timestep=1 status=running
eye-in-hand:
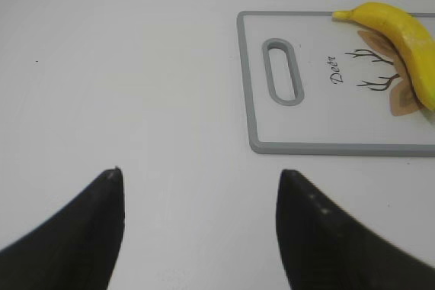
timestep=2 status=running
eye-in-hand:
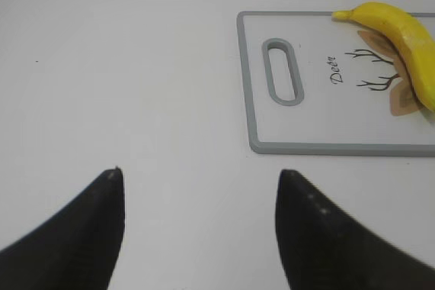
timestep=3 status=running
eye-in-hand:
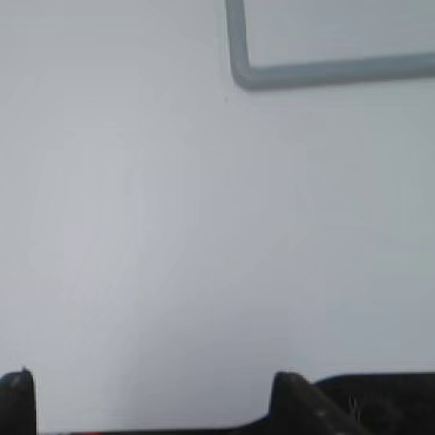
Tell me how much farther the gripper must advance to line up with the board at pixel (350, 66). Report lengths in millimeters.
218 millimetres
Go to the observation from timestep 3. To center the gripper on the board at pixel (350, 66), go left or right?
right
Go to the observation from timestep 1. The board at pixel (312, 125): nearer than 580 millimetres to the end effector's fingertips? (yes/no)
yes
